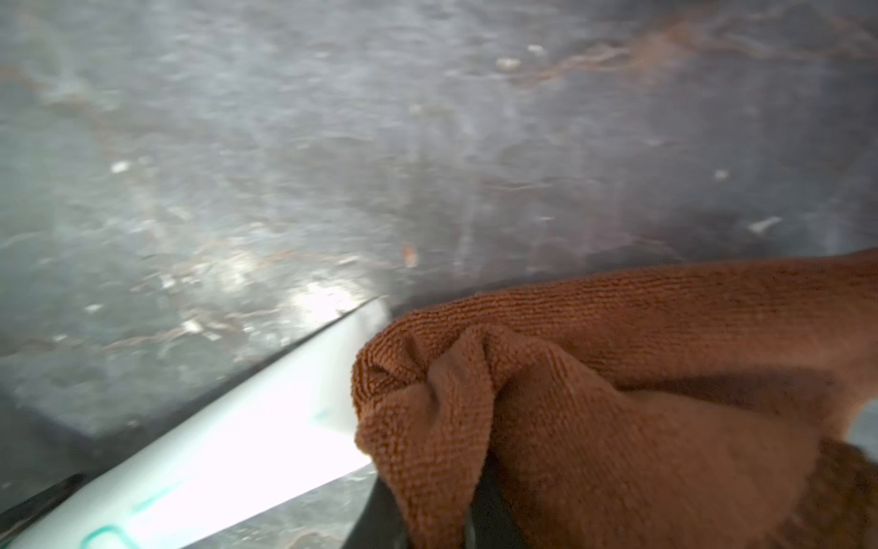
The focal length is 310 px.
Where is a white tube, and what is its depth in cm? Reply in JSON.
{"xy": [266, 444], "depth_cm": 10.8}
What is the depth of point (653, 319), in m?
0.088
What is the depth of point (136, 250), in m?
0.095
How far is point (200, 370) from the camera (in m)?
0.106
